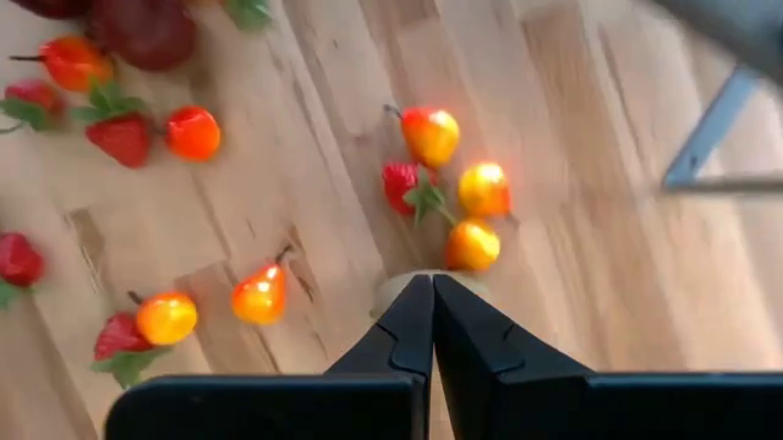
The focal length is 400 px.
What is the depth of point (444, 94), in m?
0.245
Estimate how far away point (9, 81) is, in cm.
24.4
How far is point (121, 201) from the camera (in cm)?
24.9
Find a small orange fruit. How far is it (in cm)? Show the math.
Position in the image: (166, 315)
Endpoints: (156, 295), (177, 342)
Apparent size = √((177 − 156)² + (342 − 295)²) = 51 px
Real size ≈ 3.1 cm
Depth = focal length × real size / apparent size = 400 × 3.1 / 51 = 24.3 cm
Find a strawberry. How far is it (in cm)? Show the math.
Position in the image: (414, 196)
Endpoints: (404, 163), (421, 216)
Apparent size = √((421 − 404)² + (216 − 163)²) = 56 px
Real size ≈ 3.2 cm
Depth = focal length × real size / apparent size = 400 × 3.2 / 56 = 22.9 cm
